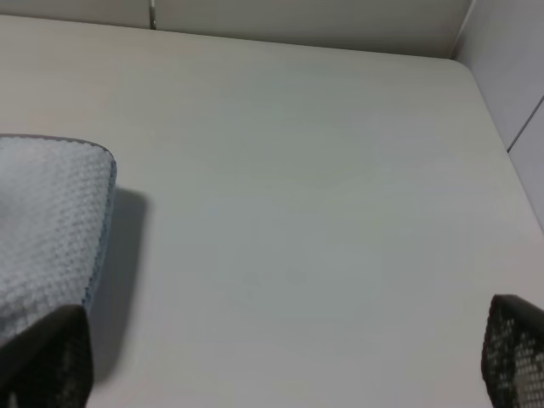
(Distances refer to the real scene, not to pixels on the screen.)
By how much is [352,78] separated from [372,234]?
0.238m

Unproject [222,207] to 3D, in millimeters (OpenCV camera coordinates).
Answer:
(-48, 3, 480)

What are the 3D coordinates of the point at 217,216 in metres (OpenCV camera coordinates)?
(-0.052, 0.011, 0.473)

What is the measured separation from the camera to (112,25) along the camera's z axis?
649 millimetres

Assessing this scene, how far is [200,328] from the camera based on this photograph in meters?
0.401

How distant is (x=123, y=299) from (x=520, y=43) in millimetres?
491

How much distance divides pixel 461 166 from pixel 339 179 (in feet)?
0.463

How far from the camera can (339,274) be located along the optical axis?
0.450 meters

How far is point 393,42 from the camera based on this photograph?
0.704m

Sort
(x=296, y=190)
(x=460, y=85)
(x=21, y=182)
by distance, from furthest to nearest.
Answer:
(x=460, y=85) → (x=296, y=190) → (x=21, y=182)

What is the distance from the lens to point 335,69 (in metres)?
0.645

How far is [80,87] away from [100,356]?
1.016ft

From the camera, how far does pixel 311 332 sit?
0.411 m

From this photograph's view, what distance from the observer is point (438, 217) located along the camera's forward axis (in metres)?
0.508

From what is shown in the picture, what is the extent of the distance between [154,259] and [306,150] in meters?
0.203

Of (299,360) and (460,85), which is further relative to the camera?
(460,85)

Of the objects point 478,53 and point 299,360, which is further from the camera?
point 478,53

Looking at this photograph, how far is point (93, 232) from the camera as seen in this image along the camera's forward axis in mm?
389

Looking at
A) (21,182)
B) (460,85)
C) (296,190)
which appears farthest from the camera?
(460,85)

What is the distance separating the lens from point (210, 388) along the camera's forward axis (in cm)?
37.3

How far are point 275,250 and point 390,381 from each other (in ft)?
0.465

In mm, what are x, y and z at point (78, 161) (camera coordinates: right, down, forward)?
(-155, -34, 413)

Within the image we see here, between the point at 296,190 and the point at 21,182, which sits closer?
the point at 21,182
